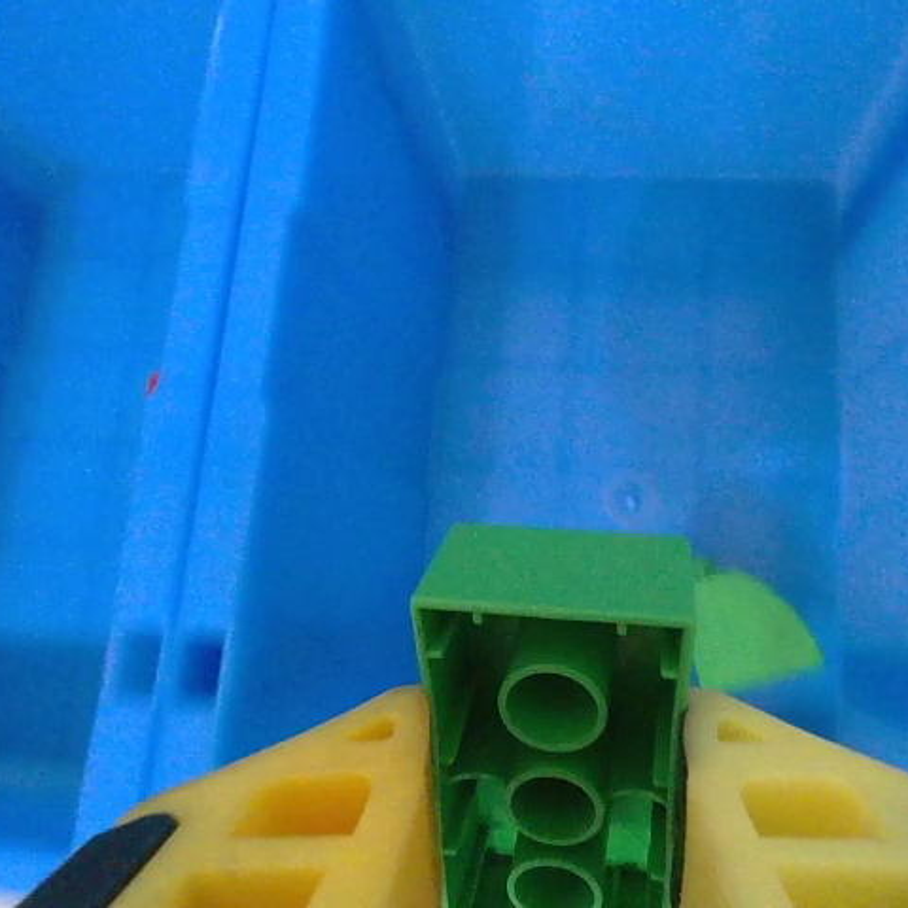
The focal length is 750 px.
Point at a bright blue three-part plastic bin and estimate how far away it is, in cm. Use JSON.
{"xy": [322, 282], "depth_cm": 14.9}
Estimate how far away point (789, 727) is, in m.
0.079
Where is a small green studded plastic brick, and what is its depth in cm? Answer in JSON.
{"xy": [555, 632], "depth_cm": 8.3}
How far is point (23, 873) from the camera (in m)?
0.173
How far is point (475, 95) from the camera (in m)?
0.213
